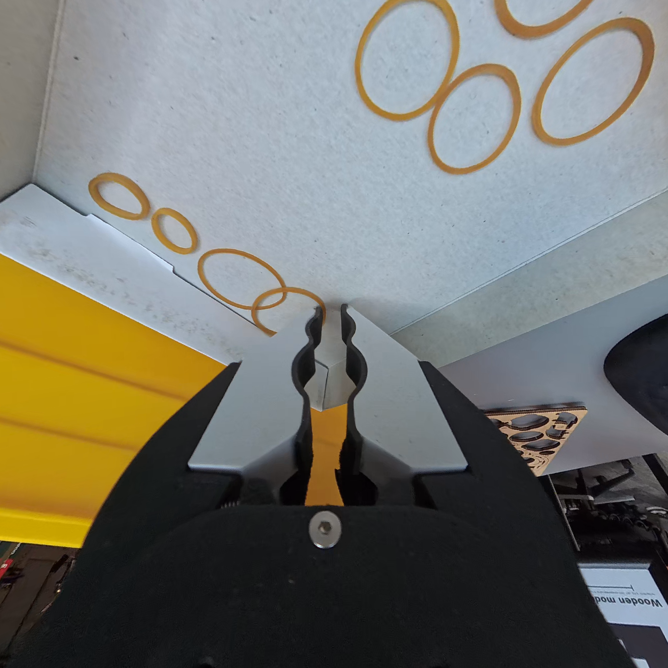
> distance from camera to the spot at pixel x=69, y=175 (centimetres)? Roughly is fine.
Its depth is about 11cm.
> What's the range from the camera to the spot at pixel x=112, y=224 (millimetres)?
124mm, roughly.
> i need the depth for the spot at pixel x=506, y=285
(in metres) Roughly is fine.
I'd estimate 0.13m.
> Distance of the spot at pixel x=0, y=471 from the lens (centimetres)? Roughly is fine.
Its depth is about 9cm.
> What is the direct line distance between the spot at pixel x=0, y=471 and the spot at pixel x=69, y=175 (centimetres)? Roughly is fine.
That's roughly 11cm.
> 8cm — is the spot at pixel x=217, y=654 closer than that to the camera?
yes
